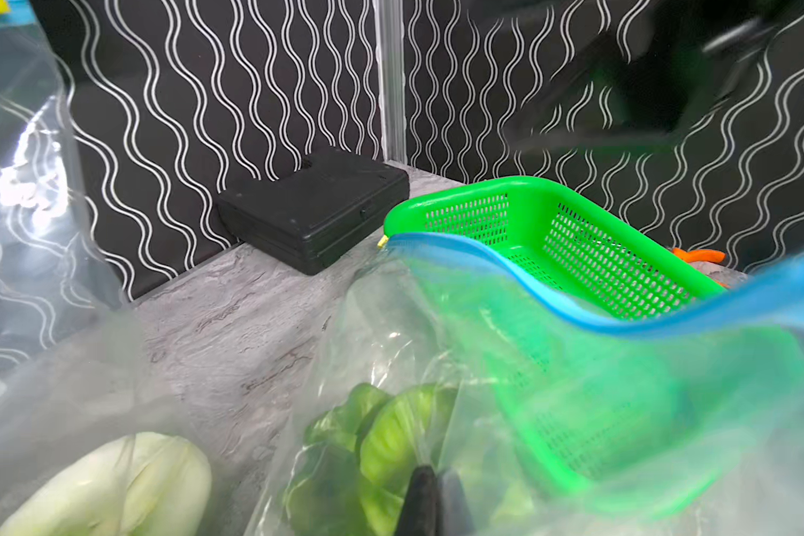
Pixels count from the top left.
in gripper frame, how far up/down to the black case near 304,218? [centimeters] The gripper should go 4.8 centimeters down.
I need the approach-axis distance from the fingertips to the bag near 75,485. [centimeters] It's 7.0 centimeters.
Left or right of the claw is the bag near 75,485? Left.
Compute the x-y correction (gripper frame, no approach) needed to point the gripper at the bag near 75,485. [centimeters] Go 20.5 centimeters left and 9.7 centimeters down.
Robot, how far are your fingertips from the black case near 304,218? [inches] 16.9 inches, roughly.
